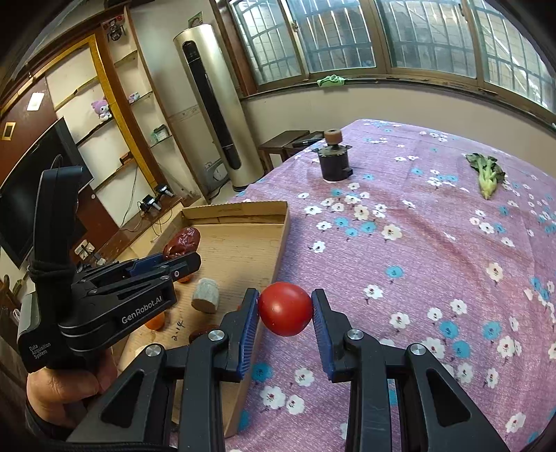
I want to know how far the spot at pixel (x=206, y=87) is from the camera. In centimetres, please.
137.6
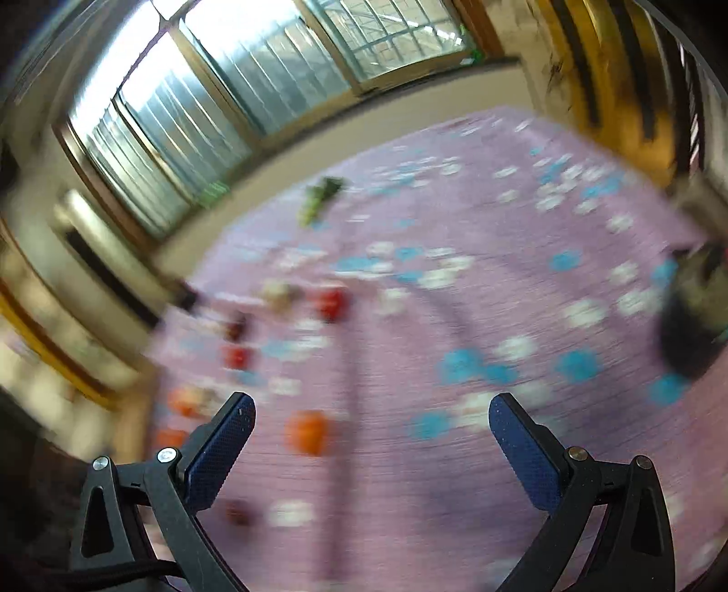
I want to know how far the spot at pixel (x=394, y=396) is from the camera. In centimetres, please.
18.5
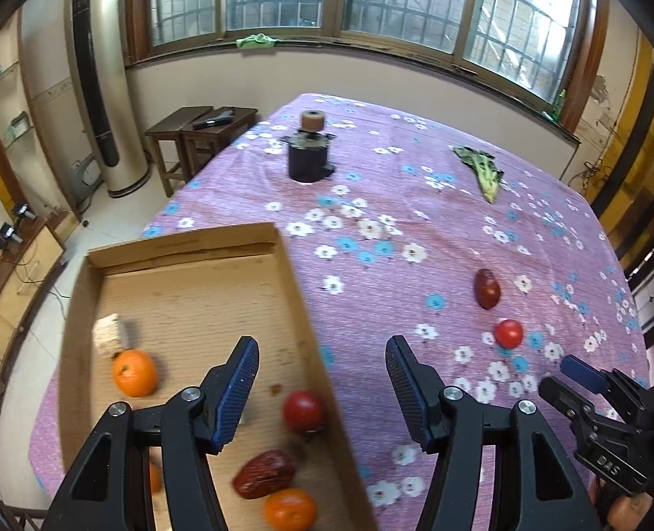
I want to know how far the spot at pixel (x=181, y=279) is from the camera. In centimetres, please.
22.7
